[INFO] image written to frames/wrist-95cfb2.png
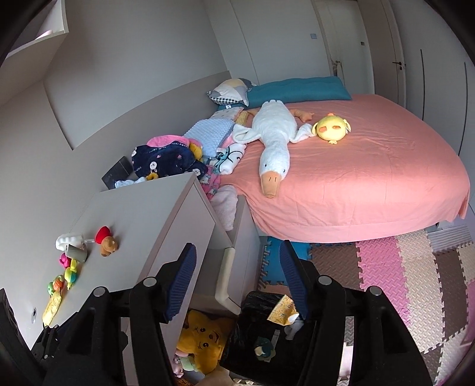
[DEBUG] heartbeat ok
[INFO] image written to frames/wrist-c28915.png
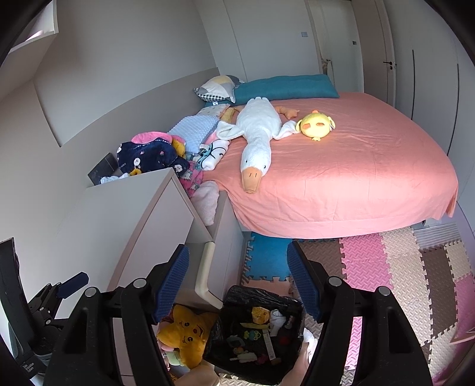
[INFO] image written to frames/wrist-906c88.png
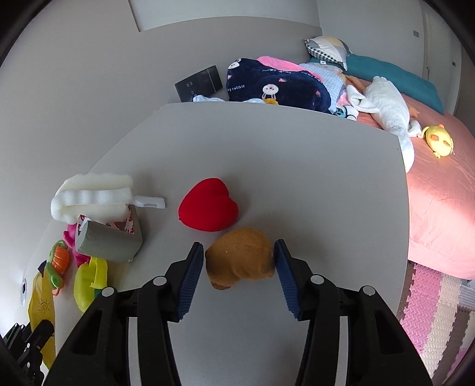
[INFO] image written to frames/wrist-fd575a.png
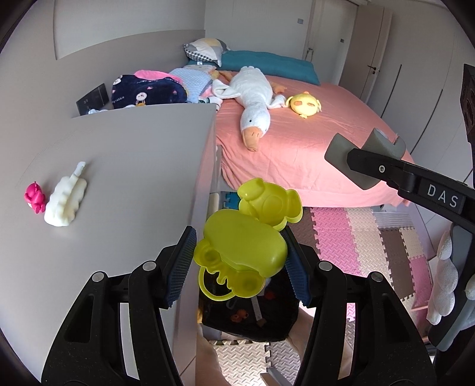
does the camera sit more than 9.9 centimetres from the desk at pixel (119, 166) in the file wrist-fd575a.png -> yes
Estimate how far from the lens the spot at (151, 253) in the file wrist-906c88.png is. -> Depth: 14.4 centimetres.
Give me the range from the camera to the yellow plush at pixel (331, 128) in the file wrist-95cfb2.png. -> The camera is 84.3 centimetres from the yellow plush at pixel (331, 128) in the file wrist-95cfb2.png.
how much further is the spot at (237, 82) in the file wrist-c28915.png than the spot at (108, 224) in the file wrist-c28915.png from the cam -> Approximately 142.1 centimetres.
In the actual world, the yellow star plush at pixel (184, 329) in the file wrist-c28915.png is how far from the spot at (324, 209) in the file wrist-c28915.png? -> Around 87.3 centimetres.
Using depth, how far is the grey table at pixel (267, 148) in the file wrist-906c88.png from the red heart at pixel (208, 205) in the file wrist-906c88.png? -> approx 10.2 centimetres
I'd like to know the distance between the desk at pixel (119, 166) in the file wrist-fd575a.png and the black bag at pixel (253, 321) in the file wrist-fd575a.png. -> Just about 78.6 centimetres.
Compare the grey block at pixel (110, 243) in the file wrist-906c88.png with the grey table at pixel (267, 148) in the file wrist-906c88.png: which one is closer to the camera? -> Looks like the grey block.
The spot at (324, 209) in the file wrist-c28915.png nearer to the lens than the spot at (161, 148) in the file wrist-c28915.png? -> no
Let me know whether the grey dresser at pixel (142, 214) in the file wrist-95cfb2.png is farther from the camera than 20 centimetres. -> yes
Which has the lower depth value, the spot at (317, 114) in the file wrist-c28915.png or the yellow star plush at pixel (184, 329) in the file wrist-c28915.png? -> Looks like the yellow star plush at pixel (184, 329) in the file wrist-c28915.png.
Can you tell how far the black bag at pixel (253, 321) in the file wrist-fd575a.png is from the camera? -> 66.0 centimetres.
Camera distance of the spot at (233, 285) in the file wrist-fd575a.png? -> It's 9.4 centimetres away.
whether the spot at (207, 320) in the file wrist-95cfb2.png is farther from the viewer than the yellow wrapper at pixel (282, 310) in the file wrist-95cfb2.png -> yes
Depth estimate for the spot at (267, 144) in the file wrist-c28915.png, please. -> Estimated at 81.2 centimetres.
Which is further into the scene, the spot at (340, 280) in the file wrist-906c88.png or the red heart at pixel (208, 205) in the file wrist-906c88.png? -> The red heart at pixel (208, 205) in the file wrist-906c88.png is deeper.
